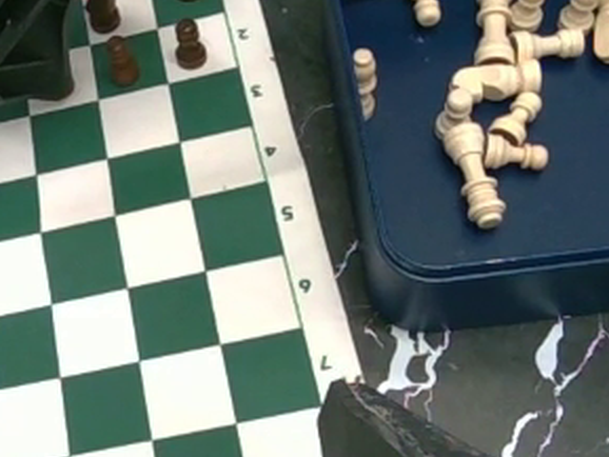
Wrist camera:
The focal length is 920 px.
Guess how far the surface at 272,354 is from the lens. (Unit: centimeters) approx. 40.4cm
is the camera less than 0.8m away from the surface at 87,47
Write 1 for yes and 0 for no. 1
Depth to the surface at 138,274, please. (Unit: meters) approx. 0.421m
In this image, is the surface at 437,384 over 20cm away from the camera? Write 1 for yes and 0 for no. 1
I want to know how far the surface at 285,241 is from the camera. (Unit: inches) approx. 16.9in
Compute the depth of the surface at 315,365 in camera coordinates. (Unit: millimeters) approx. 402mm
